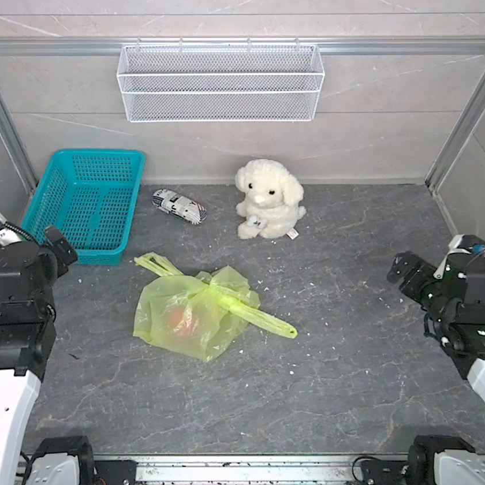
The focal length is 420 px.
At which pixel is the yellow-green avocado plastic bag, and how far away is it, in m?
(191, 317), 0.794 m
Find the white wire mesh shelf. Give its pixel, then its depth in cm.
(154, 88), 90.1 cm
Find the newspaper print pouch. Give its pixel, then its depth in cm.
(182, 207), 112.5 cm
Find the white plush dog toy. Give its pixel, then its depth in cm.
(272, 198), 96.9 cm
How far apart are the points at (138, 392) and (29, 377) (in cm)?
41.9
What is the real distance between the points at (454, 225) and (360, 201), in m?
0.279
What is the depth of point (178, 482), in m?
0.768
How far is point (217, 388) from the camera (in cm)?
86.2
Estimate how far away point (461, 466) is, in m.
0.608
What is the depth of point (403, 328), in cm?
94.7
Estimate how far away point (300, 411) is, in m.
0.835
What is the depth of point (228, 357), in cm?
90.2
